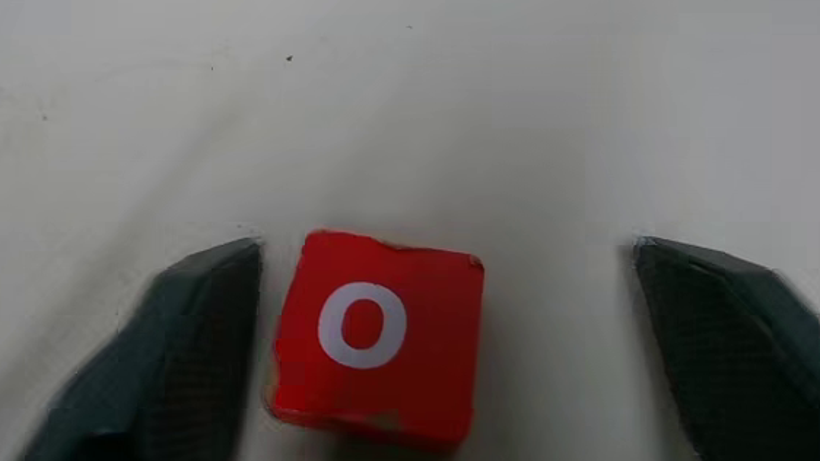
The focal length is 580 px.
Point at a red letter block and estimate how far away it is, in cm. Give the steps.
Pixel: (377, 337)
Edges: (280, 322), (475, 355)
Apparent span = sqrt((475 - 280)^2 + (355 - 322)^2) = 198 px
Real span: about 3.0 cm
Distance from the camera = focal length * real span / apparent span = 580 * 3.0 / 198 = 8.8 cm
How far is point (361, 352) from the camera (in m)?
0.085
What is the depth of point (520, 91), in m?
0.130
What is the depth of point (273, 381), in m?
0.084
